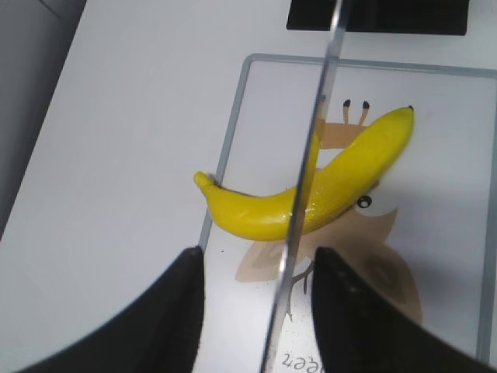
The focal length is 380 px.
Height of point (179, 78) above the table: 0.000 metres
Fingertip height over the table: 0.194 metres
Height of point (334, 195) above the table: 0.037 metres
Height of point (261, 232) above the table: 0.032 metres
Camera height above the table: 0.315 metres
